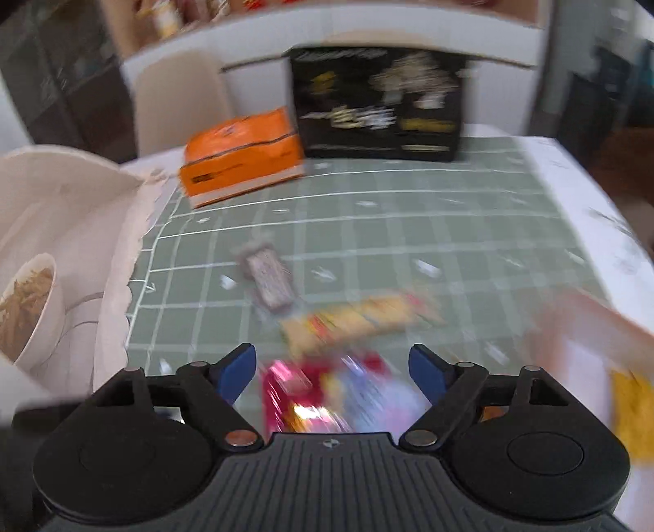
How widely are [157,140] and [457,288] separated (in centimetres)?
115.0

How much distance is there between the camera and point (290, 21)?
771mm

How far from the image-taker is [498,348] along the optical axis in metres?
0.230

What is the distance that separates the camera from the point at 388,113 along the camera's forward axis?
34.7cm

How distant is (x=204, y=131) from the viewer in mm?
330

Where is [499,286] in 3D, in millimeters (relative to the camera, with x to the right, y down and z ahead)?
(163, 10, 264)

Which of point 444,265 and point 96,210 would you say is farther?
point 96,210

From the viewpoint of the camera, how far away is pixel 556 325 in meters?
0.213

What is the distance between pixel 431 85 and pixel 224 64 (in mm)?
934

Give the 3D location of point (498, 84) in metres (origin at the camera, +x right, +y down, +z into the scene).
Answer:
(0.679, -0.776, 0.916)

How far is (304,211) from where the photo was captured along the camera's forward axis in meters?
0.341

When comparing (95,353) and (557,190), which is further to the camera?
(557,190)

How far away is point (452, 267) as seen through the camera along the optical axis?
0.282m

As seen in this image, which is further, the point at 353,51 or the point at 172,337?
the point at 353,51

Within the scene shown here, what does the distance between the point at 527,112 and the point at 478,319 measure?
1.280 m

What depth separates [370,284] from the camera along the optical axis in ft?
0.913

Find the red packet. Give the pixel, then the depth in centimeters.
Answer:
(303,393), 21.1 centimeters

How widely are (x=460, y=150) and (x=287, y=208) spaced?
0.811ft
